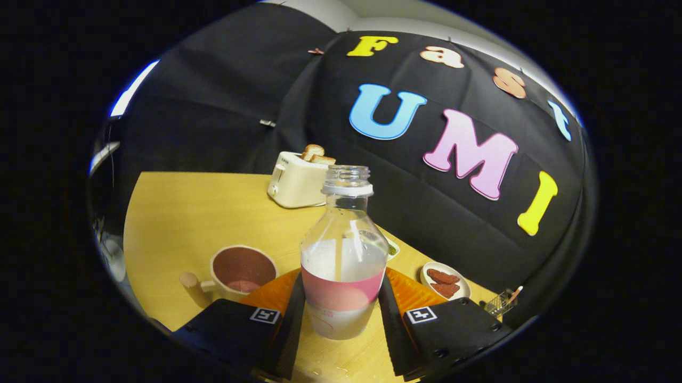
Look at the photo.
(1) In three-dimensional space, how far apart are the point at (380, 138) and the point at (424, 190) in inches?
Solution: 12.0 inches
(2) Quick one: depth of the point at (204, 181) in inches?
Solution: 17.3 inches
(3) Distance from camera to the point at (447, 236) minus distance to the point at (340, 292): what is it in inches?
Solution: 19.3 inches
